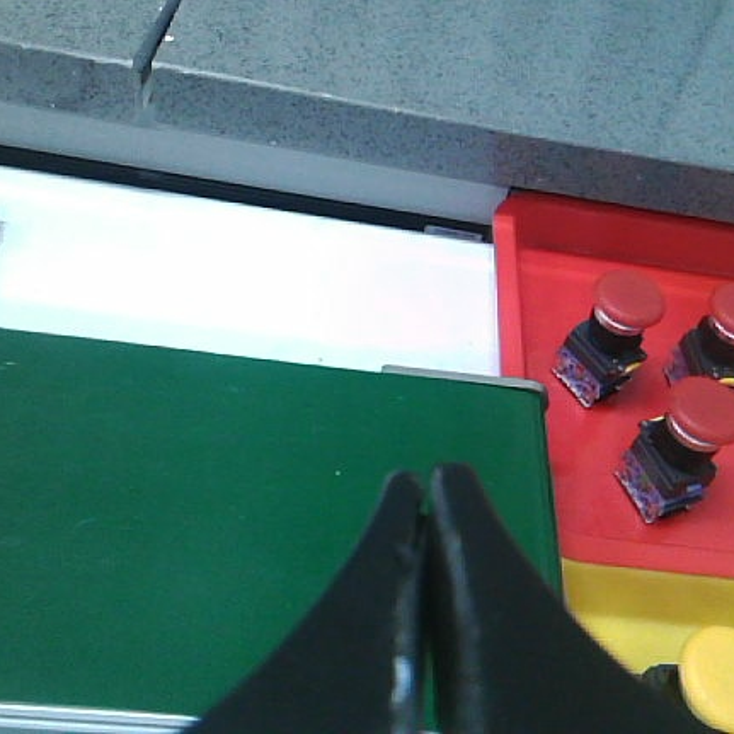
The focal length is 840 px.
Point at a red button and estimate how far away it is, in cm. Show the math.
Location: (627, 298)
Opposite edges: (598, 281), (660, 319)
Size in pixels = sqrt((660 - 598)^2 + (319 - 281)^2) = 73 px
True size: about 3.7 cm
Distance from the camera = focal length * true size / size in pixels = 840 * 3.7 / 73 = 42.6 cm
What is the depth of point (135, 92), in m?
0.468
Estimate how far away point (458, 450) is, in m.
0.359
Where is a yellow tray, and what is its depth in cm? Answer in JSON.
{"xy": [639, 613], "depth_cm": 39.2}
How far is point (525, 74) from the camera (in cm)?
52.6
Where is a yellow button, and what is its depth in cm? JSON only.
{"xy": [729, 678], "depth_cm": 30.4}
